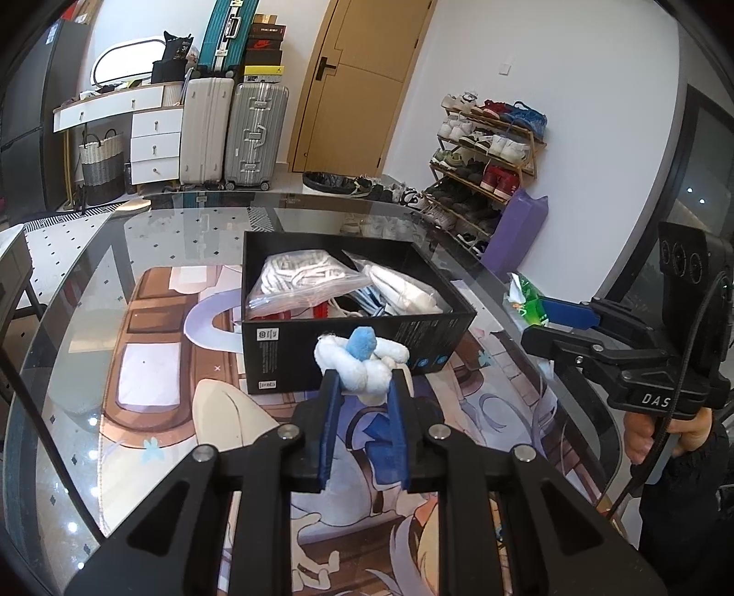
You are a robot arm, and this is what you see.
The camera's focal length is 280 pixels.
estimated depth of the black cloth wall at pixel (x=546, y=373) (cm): Not in this picture
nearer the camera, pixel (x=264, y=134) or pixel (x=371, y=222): pixel (x=371, y=222)
